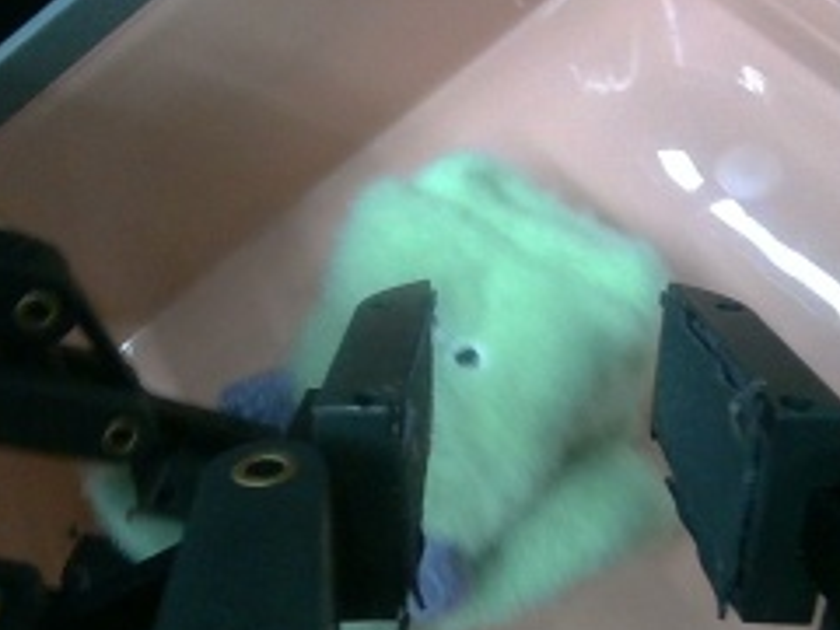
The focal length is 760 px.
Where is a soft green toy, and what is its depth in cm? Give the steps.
Pixel: (547, 498)
Endpoints: (418, 181), (581, 576)
Size in the image = √((581 − 418)² + (576 − 181)²) = 427 px
Physical size ≈ 8.6 cm
Depth = focal length × physical size ÷ size in the image = 760 × 8.6 ÷ 427 = 15.3 cm
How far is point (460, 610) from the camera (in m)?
0.143
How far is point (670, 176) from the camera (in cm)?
19.6
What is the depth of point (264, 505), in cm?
6.2
